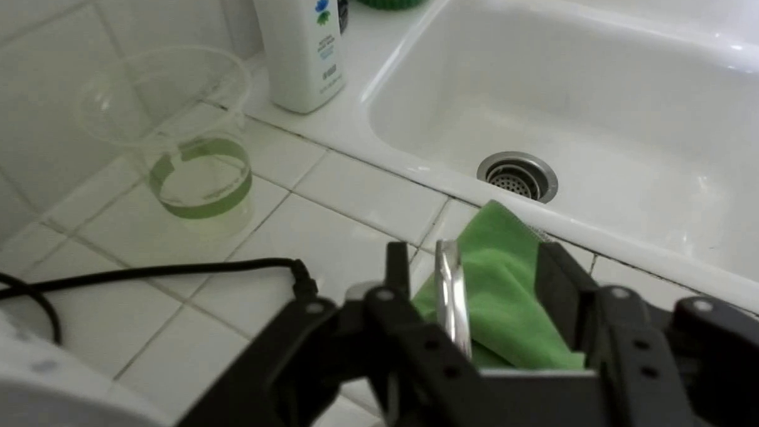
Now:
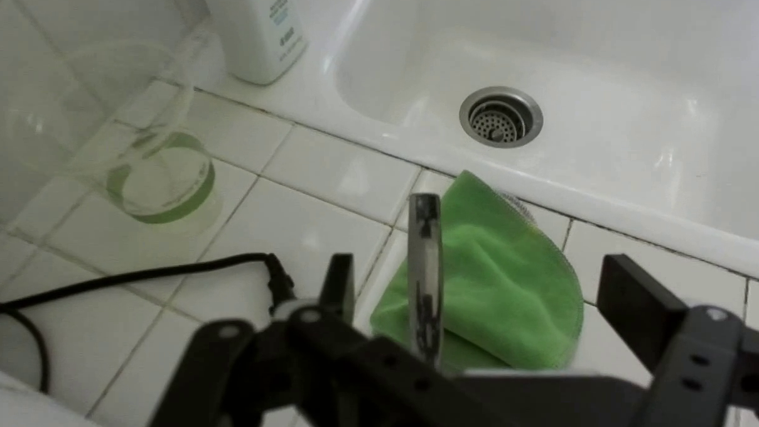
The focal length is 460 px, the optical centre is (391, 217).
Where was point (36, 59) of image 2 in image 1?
[104, 62]
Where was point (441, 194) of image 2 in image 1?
[467, 221]
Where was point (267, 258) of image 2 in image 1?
[293, 264]
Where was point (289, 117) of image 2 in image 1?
[324, 143]
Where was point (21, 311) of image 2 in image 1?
[43, 294]
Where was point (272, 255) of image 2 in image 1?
[298, 261]
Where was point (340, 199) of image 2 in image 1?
[368, 218]
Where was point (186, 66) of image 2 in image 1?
[232, 93]
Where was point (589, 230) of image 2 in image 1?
[614, 266]
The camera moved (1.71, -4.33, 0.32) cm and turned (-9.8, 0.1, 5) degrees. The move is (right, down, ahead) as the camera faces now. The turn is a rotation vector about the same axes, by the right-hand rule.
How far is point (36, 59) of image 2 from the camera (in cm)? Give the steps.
In image 1: (104, 62)
Lens distortion: small
Without the rotation = (104, 62) rotated by (9.8, -0.1, -5) degrees = (65, -3)
Shift in y = -3 - 59 = -62 px
Pixels from centre = -3 - 217 = -220 px
Depth = (focal length * move down - pixels from centre * move ahead) / shift = (460 * (-4.33) - (-220) * 0.32) / (-62) = (-1991.8 - (-70.4)) / (-62) = -1921.4 / (-62) = 31.0 cm
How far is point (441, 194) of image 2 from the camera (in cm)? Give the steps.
In image 1: (467, 221)
Lens distortion: small
Without the rotation = (467, 221) rotated by (9.8, -0.1, -5) degrees = (464, 135)
Shift in y = 135 - 194 = -59 px
Pixels from centre = 135 - 217 = -82 px
Depth = (focal length * move down - pixels from centre * move ahead) / shift = (460 * (-4.33) - (-82) * 0.32) / (-59) = (-1991.8 - (-26.24)) / (-59) = -1965.56 / (-59) = 33.3 cm
